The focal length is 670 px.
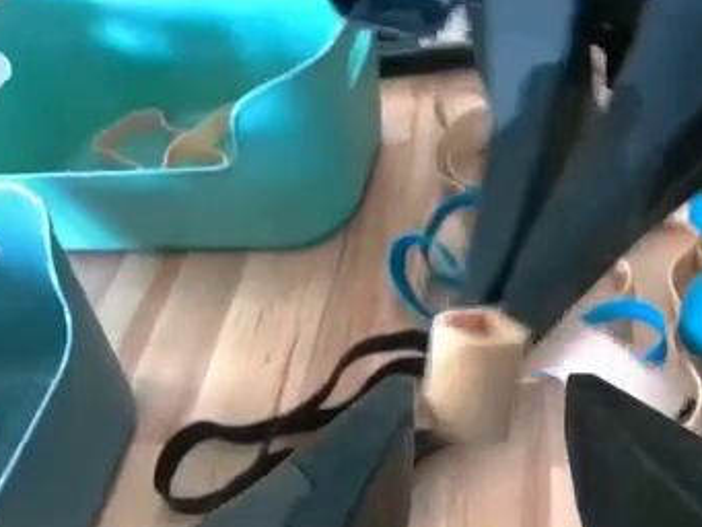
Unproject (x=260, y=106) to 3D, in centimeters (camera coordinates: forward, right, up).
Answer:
(33.0, -4.2, 7.5)

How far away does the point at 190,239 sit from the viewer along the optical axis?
16.74 inches

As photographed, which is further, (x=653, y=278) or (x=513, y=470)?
(x=653, y=278)

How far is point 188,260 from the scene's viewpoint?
1.430 ft

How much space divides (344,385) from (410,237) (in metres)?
0.09

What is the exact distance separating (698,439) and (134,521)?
0.29m

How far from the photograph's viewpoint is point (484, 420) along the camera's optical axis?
0.335 feet

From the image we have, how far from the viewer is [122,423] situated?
0.34 meters

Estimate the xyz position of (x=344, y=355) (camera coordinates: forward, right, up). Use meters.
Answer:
(0.319, -0.002, -0.044)

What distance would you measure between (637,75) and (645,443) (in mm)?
66

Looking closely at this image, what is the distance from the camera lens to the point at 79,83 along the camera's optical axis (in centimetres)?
54.1

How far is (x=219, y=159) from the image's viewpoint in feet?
1.59

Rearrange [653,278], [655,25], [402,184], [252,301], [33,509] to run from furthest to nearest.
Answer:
[402,184] > [252,301] > [653,278] > [33,509] > [655,25]

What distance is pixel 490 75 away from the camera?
12.3 centimetres

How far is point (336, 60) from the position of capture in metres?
0.35

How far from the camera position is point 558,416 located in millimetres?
291

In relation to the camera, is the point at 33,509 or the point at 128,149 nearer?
the point at 33,509

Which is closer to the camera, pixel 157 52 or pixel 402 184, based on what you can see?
pixel 402 184

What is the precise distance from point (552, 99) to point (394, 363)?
0.729 ft

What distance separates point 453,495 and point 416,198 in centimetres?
20.3

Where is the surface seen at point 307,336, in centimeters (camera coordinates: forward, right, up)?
(36.5, -2.2, -4.0)

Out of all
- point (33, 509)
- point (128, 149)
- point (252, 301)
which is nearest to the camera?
point (33, 509)

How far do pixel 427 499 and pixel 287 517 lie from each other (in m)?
0.24
